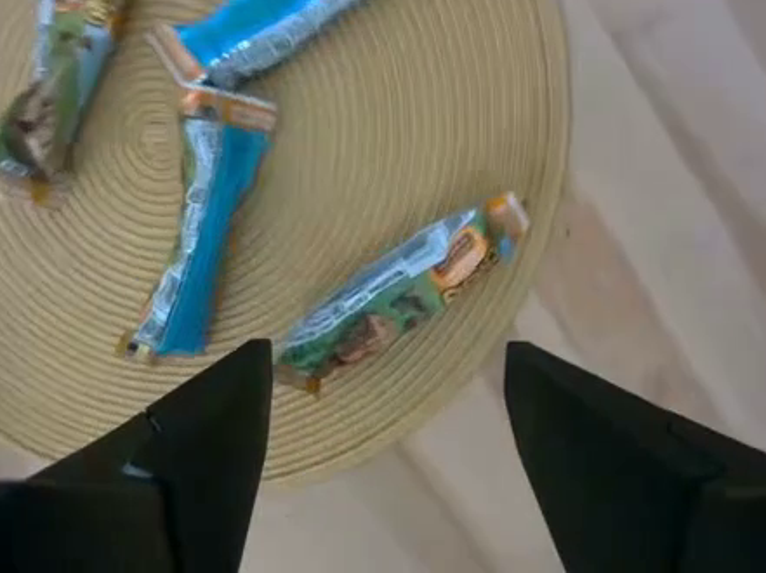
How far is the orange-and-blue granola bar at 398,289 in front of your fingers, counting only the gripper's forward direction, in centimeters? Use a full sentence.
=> Depth-wise, along the approach, the orange-and-blue granola bar at 398,289 lies in front of the fingers by 13 cm.
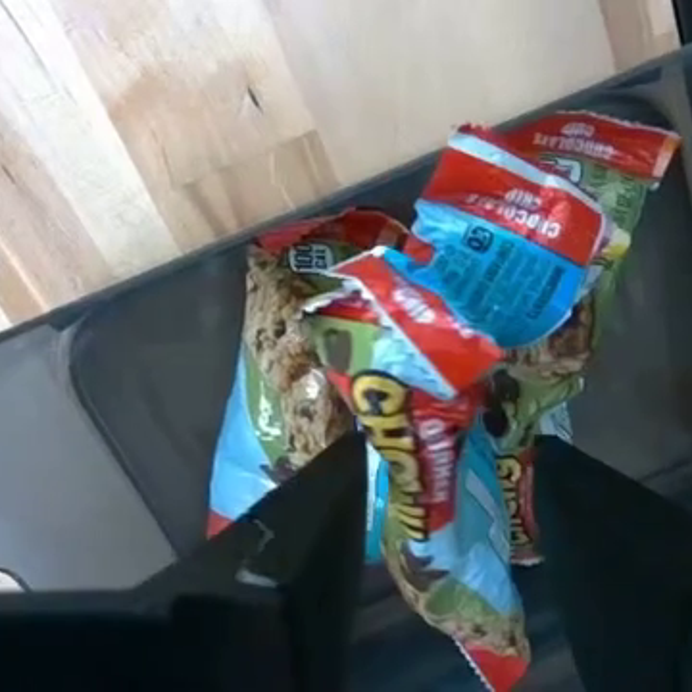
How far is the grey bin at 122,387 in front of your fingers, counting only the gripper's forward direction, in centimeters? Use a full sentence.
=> Depth-wise, along the approach, the grey bin at 122,387 lies in front of the fingers by 5 cm.
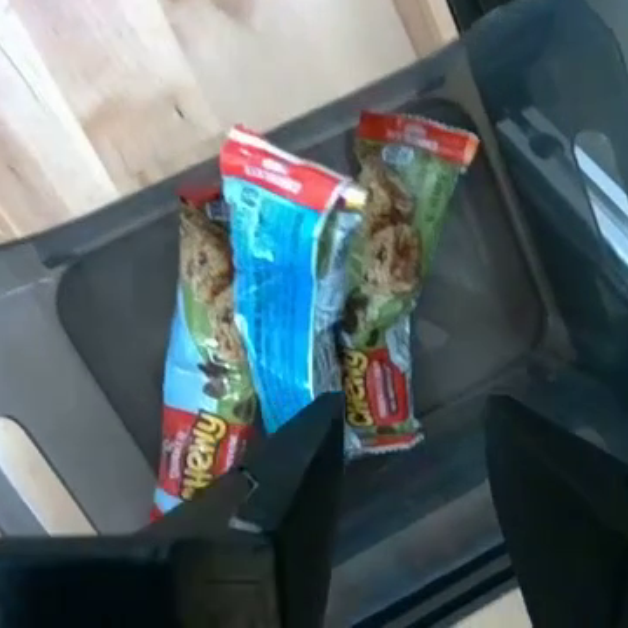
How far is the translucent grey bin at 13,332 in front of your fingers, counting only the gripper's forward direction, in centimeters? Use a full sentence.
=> Depth-wise, along the approach, the translucent grey bin at 13,332 lies in front of the fingers by 6 cm.
